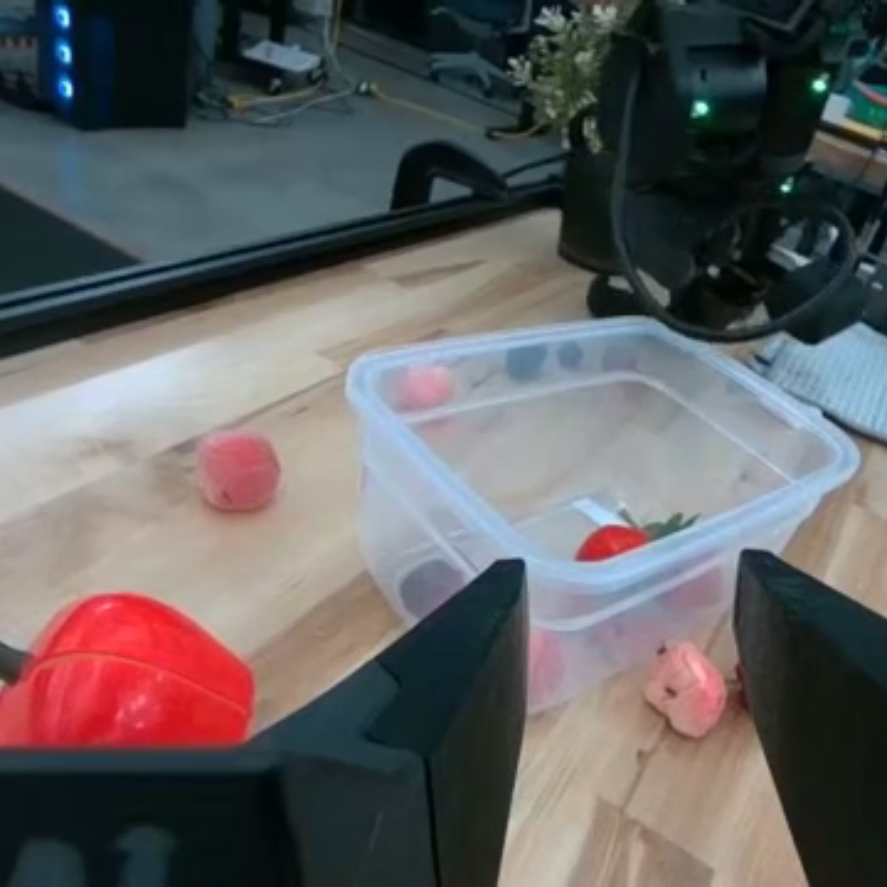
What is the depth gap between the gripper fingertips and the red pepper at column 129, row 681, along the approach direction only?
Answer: 2.3 in more.
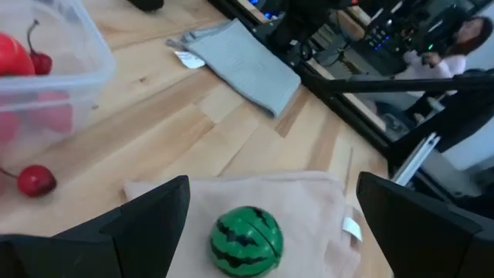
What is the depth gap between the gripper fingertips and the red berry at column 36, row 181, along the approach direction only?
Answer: 2.0 in more.
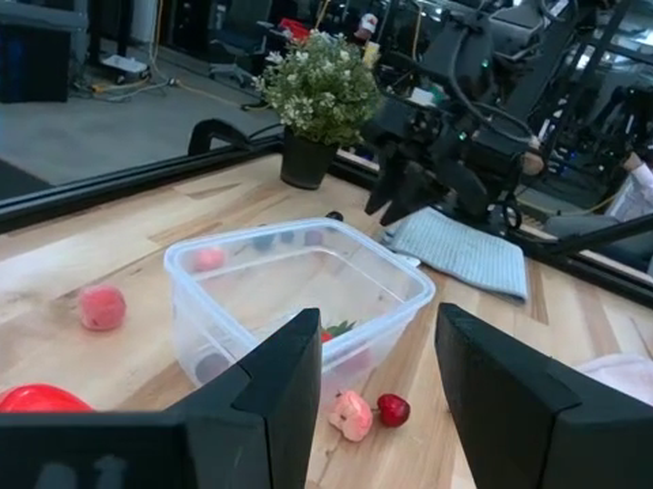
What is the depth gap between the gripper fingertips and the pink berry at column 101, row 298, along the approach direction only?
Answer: 6.9 in more.
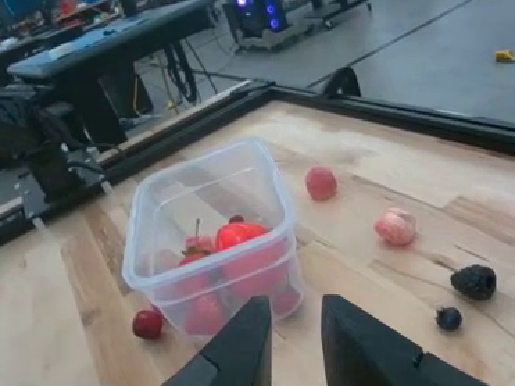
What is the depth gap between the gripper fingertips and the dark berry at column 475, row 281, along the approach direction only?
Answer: 6.5 in more.
